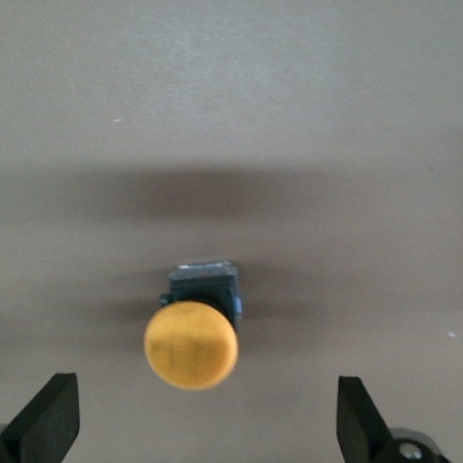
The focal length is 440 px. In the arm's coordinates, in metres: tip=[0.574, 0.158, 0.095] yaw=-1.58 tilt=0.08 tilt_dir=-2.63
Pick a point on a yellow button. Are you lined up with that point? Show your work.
Yellow button: at (191, 342)
Where the gripper would land: (212, 361)
Error right in the picture ≈ -0.009 m
Error up in the picture ≈ 0.009 m
Picture right, in the arm's axes = (cos(yaw), sin(yaw)) = (cos(-1.58), sin(-1.58)) = (-0.009, -1.000)
Picture up, in the arm's axes = (-sin(yaw), cos(yaw)) = (1.000, -0.009)
Move = error right × picture right + error up × picture up = -0.009 × (-0.009, -1.000) + 0.009 × (1.000, -0.009) = (0.009, 0.009) m
Goal = tip + move = (0.574, 0.158) + (0.009, 0.009) = (0.583, 0.167) m
Length of the move = √(0.009² + 0.009²) = 0.013 m
Lined up (within 0.02 m)? 0.013 < 0.02, so yes
